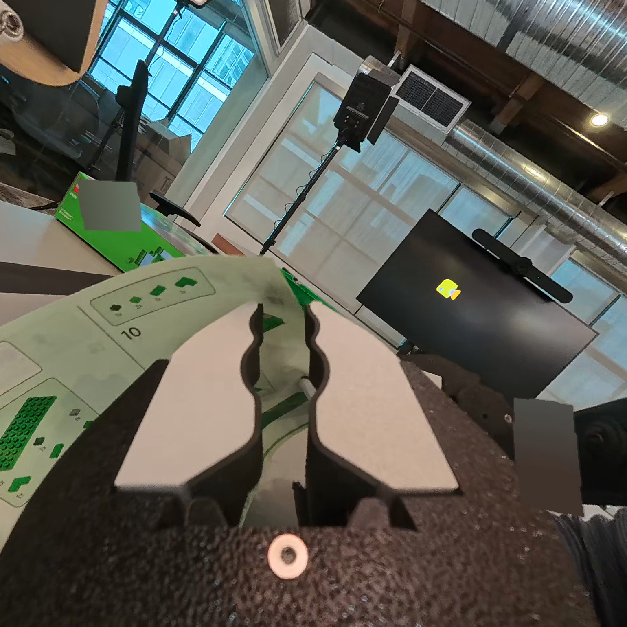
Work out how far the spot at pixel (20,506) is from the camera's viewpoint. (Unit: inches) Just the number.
5

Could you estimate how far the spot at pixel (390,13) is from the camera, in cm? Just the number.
332

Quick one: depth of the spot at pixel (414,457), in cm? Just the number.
7

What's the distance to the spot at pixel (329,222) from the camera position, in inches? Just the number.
173

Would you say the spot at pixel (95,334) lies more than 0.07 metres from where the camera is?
Yes.

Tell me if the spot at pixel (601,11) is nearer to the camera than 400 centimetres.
Yes.

